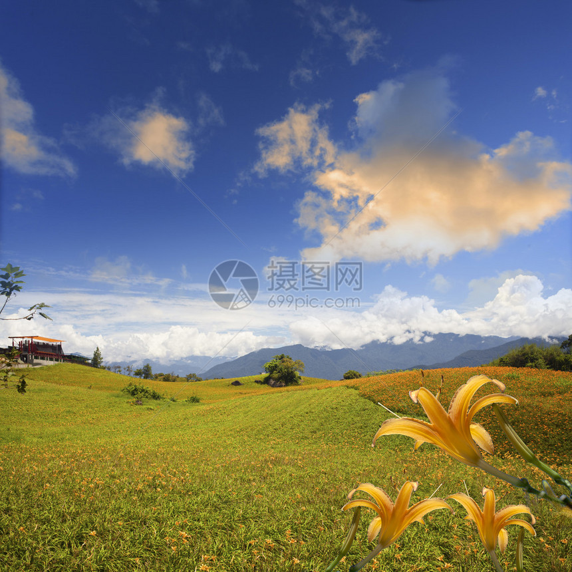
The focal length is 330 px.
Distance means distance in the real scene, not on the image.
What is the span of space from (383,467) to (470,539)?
110 inches

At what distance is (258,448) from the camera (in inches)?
343

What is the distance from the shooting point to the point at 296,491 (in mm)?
4926

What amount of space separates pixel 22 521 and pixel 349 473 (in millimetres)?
4811

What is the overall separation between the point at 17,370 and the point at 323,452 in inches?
293

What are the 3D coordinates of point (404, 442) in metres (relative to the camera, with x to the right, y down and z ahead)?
(3.57, 4.70, 9.77)

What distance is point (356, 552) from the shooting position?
344cm

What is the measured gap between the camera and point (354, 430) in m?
11.0

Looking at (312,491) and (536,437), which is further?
(536,437)

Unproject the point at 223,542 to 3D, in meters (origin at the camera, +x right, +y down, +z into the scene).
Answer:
(-0.68, 2.77, 3.51)

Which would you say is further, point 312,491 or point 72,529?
point 312,491

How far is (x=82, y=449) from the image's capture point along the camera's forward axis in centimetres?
773

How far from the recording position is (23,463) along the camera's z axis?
5.85 m

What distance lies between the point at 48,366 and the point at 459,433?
4349 cm

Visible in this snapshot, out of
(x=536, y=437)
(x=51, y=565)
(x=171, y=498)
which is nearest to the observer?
(x=51, y=565)

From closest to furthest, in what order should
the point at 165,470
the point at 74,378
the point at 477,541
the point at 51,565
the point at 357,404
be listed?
the point at 51,565
the point at 477,541
the point at 165,470
the point at 357,404
the point at 74,378

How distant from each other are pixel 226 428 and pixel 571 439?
10.9 metres

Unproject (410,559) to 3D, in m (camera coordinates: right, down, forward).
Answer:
(1.30, 2.85, 3.40)

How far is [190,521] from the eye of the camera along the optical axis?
388 cm

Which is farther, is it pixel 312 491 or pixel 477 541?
pixel 312 491

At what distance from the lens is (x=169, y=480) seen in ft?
16.7

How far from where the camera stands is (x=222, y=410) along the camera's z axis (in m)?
17.4

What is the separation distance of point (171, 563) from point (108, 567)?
0.58m
